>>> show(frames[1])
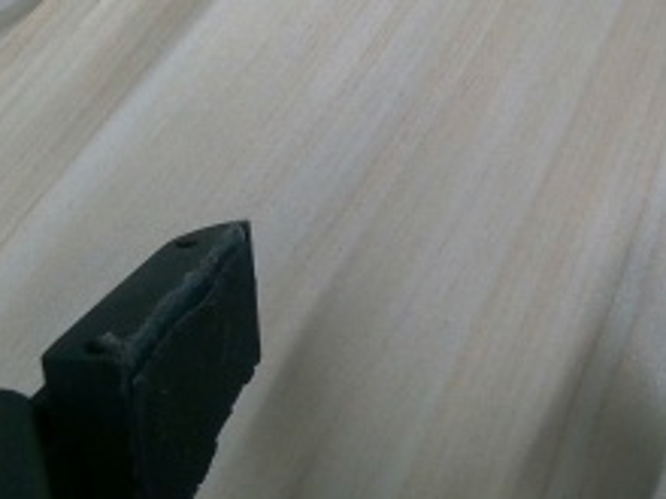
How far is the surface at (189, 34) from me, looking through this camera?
6 inches
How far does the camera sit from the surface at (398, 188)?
5 inches
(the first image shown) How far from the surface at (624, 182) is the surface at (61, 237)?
4 inches
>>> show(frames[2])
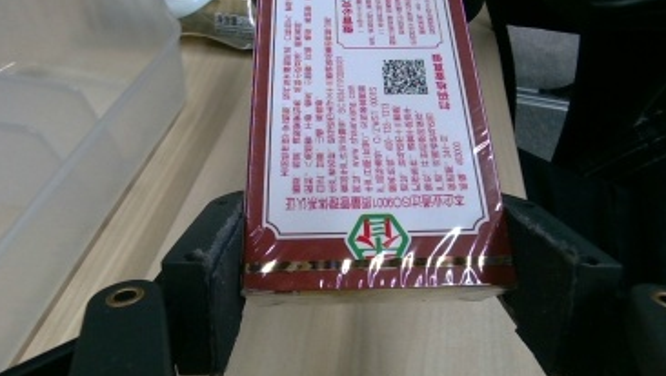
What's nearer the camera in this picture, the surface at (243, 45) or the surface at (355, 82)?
the surface at (355, 82)
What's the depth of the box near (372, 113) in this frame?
4 inches
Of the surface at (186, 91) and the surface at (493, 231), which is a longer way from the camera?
the surface at (186, 91)
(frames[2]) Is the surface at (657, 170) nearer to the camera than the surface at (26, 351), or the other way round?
the surface at (26, 351)
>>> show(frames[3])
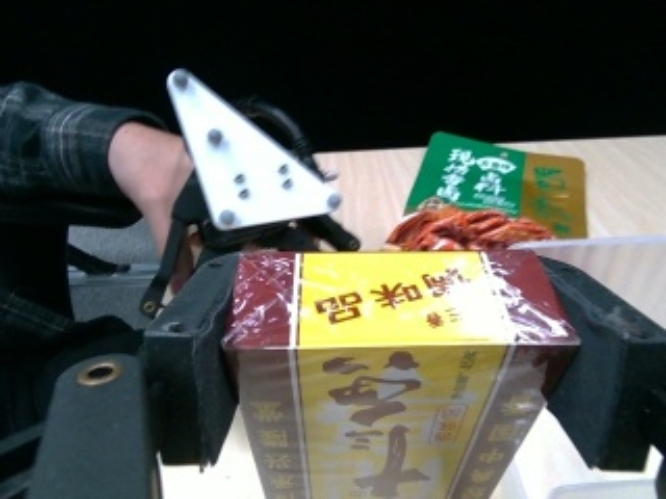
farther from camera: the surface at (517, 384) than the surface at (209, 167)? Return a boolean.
false
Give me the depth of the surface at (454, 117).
32 inches
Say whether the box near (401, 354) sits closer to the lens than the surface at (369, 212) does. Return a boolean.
true
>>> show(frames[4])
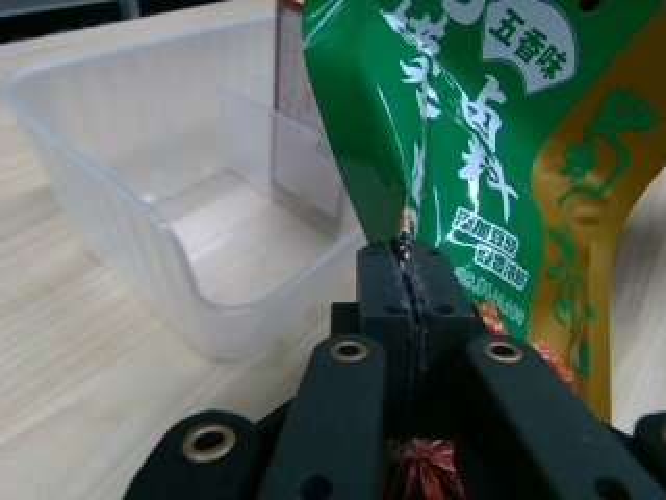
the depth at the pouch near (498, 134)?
6 inches
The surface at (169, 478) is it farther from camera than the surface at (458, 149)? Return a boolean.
false
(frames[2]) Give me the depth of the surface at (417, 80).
4 inches
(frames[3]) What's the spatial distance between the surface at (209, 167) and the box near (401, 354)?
6 inches
